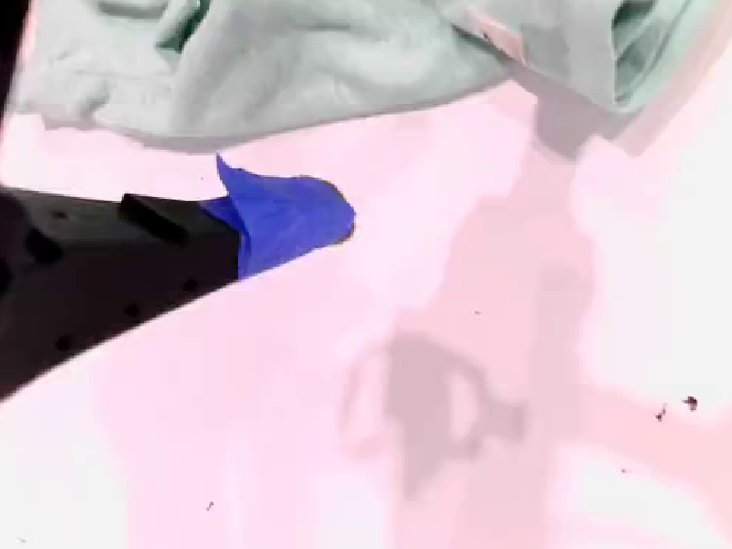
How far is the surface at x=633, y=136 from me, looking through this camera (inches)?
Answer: 6 inches
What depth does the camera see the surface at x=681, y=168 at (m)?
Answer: 0.14 meters
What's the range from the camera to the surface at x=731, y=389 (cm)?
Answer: 13 centimeters
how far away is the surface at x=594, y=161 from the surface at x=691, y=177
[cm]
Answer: 2 centimeters
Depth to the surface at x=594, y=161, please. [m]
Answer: 0.15 meters
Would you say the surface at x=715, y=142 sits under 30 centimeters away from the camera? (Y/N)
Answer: Y
